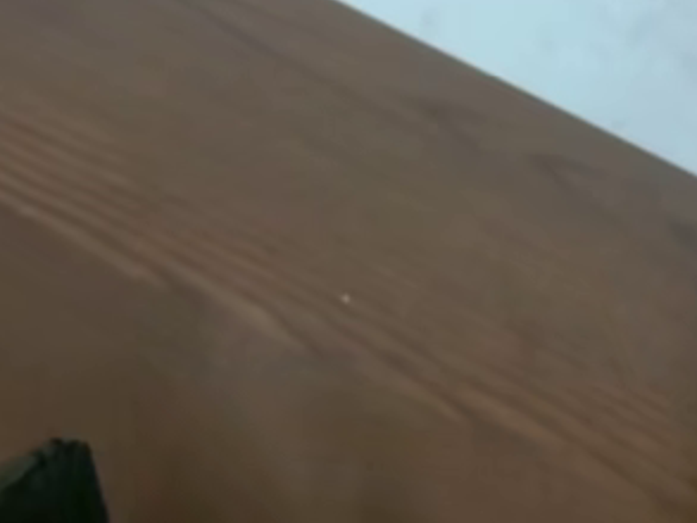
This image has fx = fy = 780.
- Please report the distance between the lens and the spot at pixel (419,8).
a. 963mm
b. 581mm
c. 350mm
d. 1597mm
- b
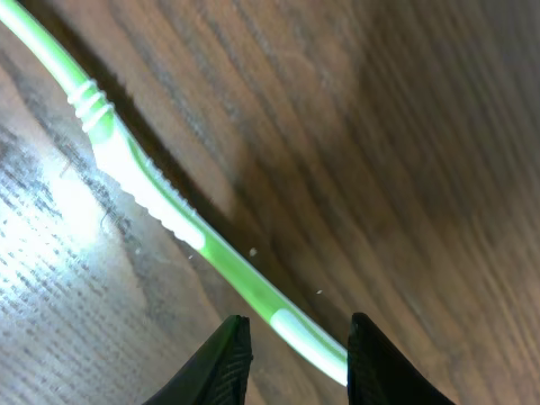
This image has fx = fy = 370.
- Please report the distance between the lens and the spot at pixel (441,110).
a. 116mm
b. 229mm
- a
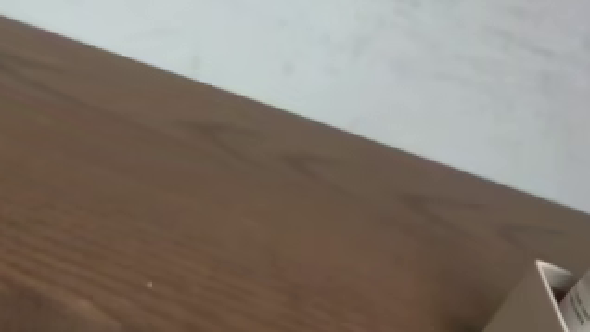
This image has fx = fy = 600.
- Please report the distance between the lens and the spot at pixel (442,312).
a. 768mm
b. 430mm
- b
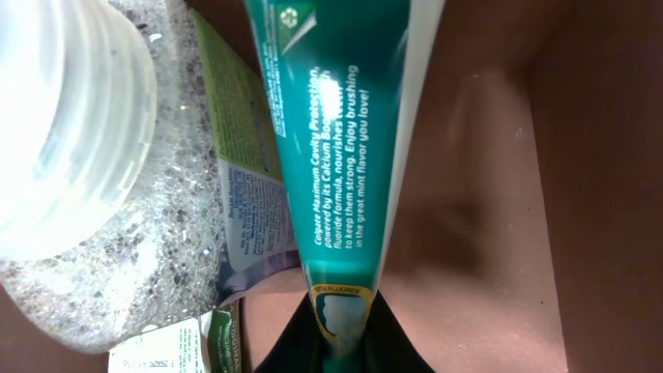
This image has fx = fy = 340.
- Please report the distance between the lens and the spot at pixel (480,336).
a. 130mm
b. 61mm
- a
